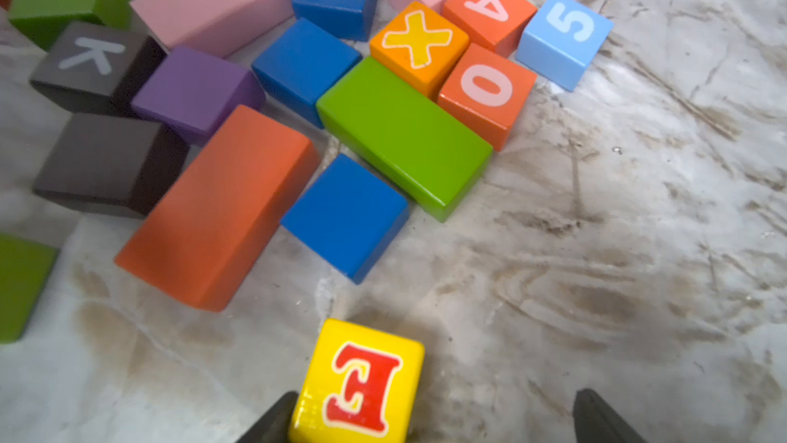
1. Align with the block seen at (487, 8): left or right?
That's right.
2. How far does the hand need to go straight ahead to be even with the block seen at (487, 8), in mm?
About 99 millimeters, forward only.
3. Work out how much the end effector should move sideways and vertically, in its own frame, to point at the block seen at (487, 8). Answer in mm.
Shift 18 millimeters to the right and 101 millimeters up.
